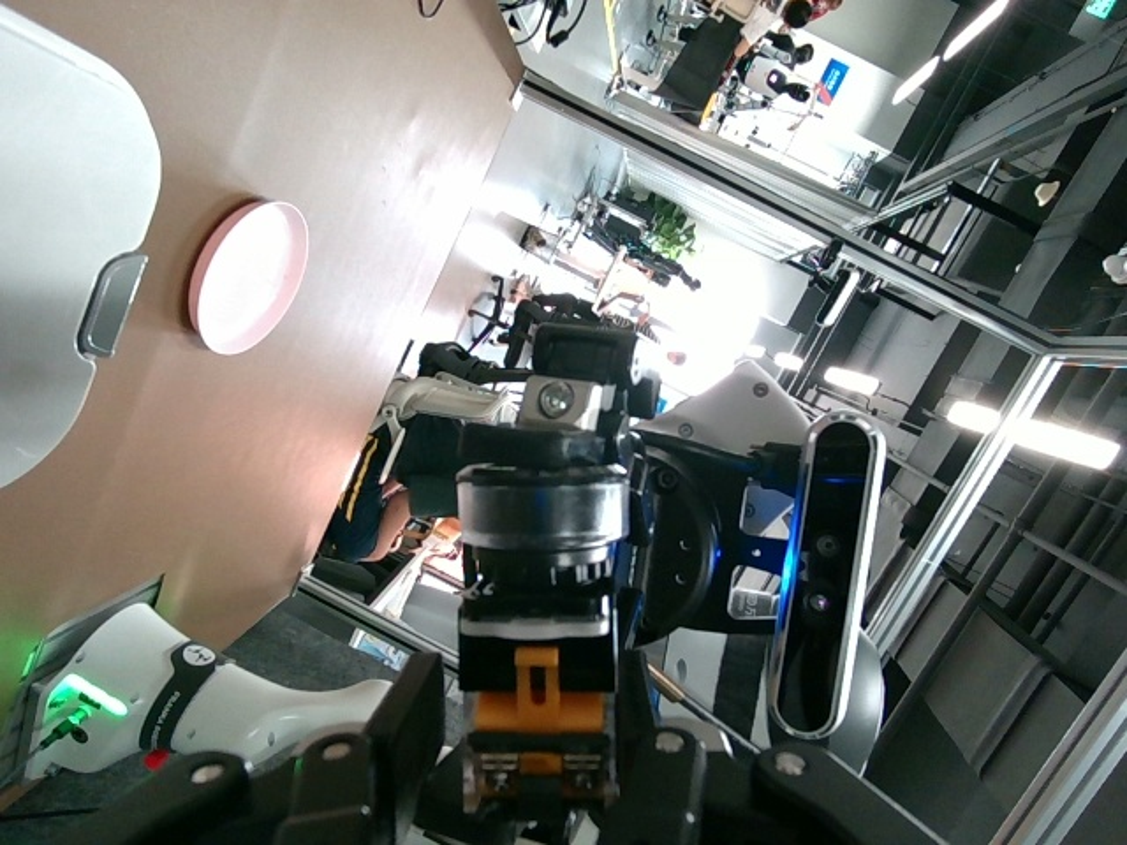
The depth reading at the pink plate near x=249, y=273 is 78.6 cm.
